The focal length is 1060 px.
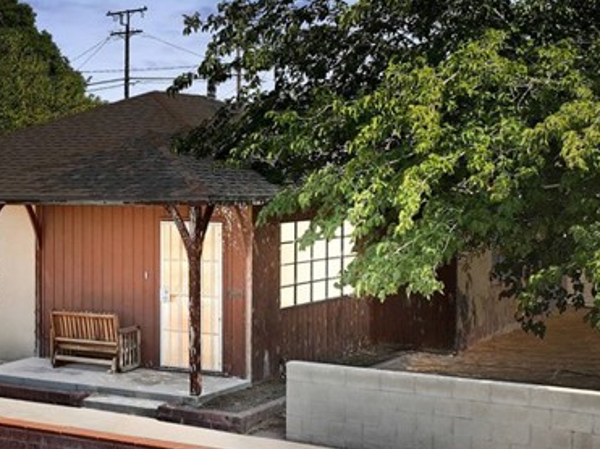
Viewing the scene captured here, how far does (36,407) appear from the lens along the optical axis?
13142mm

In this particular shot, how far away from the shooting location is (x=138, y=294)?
15128mm

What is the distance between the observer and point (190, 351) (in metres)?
14.1

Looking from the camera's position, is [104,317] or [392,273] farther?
[104,317]

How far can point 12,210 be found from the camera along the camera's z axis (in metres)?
16.1

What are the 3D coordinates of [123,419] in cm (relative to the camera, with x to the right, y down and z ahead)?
(-213, 237, 1273)

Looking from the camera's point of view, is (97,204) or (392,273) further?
(97,204)

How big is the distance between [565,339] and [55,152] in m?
9.65

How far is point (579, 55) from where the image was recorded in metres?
11.1

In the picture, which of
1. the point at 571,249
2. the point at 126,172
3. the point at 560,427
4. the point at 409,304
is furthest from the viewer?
the point at 409,304

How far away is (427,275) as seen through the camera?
1157 centimetres

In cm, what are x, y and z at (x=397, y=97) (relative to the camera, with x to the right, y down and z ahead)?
(96, -130, 1123)

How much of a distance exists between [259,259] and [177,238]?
1190 mm

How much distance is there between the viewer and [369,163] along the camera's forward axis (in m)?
11.8

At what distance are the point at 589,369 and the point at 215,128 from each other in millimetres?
6673

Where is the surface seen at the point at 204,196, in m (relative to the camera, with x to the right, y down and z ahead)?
(-1.22, -0.36, 13.47)

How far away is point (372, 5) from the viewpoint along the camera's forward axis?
12583 mm

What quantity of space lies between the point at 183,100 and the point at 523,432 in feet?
37.8

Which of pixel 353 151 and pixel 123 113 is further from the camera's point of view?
pixel 123 113

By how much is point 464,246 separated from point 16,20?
37981 mm

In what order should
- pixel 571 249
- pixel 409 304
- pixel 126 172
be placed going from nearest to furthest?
pixel 571 249 → pixel 126 172 → pixel 409 304

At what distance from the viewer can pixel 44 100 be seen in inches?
1429

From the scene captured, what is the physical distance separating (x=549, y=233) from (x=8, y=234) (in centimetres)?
808
